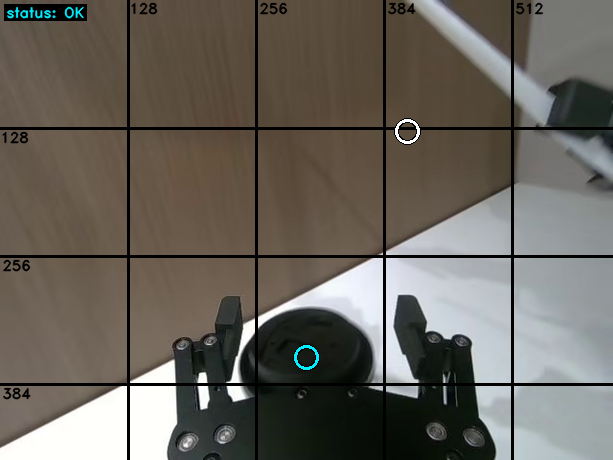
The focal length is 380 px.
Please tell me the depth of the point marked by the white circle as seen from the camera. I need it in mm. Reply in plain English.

The distance from the camera to the point marked by the white circle is 509 millimeters.

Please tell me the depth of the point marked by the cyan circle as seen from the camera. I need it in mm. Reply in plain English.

The point marked by the cyan circle sits 237 millimeters from the camera.

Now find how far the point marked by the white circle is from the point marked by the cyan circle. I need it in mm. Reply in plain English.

The distance of the point marked by the cyan circle from the point marked by the white circle is about 373 millimeters.

